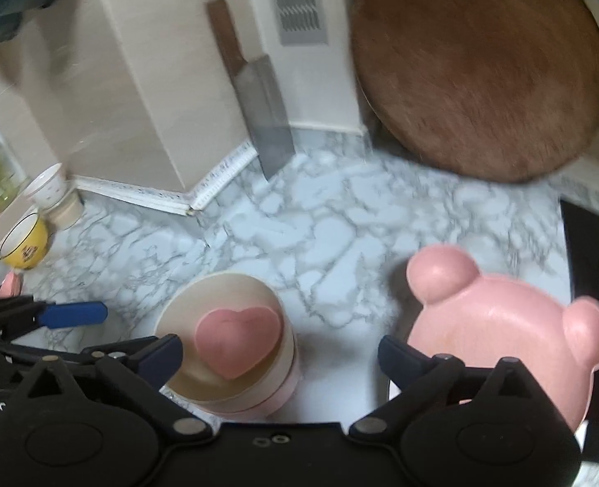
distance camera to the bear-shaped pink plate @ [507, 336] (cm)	23.3
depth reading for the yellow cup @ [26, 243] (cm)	42.4
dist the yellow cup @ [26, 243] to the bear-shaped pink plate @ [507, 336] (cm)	76.2
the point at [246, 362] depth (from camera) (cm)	22.8
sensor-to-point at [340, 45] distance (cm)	37.7
